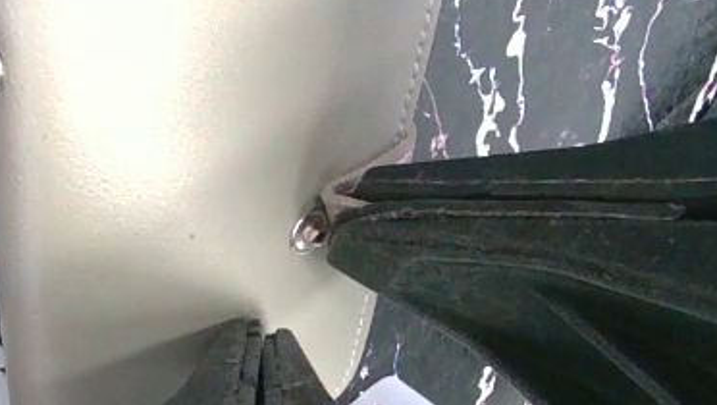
In the comparison between the spot at pixel x=201, y=126 and the spot at pixel x=409, y=66, the closer to the camera is the spot at pixel x=201, y=126.
Between the spot at pixel x=712, y=326 and the spot at pixel x=432, y=380, the more distant from the lens is the spot at pixel x=432, y=380.
Depth-wise, the spot at pixel x=155, y=375 exceeds the spot at pixel x=12, y=155 by 33 millimetres.
The camera is separated from the spot at pixel x=29, y=116 by 100 millimetres.
